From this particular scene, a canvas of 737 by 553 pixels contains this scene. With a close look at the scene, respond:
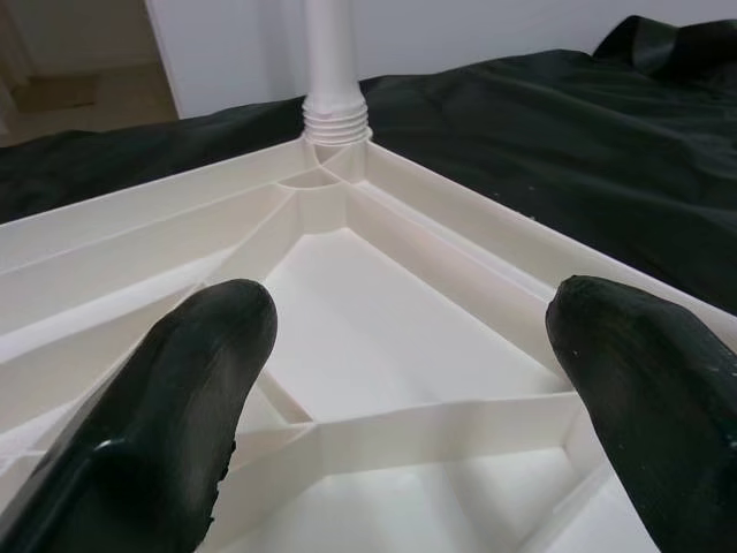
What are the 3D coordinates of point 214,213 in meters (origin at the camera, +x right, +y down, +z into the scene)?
(-0.087, -0.034, 0.254)

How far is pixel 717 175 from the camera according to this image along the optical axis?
0.353 m

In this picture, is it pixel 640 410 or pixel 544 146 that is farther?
pixel 544 146

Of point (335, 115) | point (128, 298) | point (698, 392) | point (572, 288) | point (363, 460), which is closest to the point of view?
point (698, 392)

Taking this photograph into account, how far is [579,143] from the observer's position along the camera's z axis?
388mm

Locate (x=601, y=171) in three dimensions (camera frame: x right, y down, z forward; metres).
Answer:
(0.173, -0.079, 0.351)

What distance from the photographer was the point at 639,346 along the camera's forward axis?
72mm

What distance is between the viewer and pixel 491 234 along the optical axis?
26.1cm

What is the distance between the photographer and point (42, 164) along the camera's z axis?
1.123 feet

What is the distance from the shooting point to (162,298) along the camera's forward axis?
215 mm

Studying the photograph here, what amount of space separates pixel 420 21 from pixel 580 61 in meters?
0.217

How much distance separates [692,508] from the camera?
0.205 ft

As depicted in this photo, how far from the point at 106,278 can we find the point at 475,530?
0.198 metres

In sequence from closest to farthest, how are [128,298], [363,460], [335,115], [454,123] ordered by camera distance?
1. [363,460]
2. [128,298]
3. [335,115]
4. [454,123]

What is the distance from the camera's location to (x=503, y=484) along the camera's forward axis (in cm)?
15.3

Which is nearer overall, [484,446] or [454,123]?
[484,446]

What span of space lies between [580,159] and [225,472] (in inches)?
14.31

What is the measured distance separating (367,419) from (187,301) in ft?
0.319

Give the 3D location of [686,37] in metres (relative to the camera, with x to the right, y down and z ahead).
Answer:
(0.365, -0.278, 0.539)

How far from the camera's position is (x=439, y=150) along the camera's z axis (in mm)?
369

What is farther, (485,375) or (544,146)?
(544,146)

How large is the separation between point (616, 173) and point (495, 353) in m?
0.220

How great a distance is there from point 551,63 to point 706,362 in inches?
22.62
